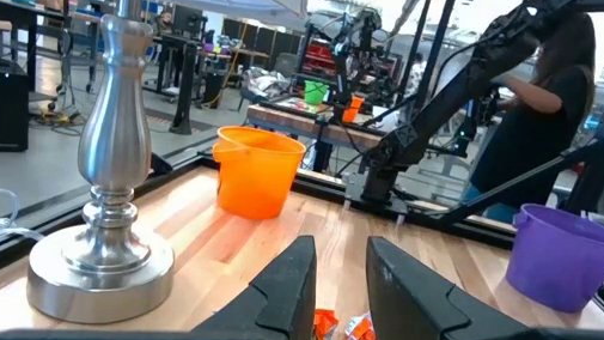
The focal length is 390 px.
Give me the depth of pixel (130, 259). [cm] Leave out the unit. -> 37
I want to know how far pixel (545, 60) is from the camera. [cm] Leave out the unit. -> 130
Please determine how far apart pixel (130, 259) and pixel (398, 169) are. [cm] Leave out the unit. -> 54
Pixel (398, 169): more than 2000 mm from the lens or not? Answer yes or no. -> No.
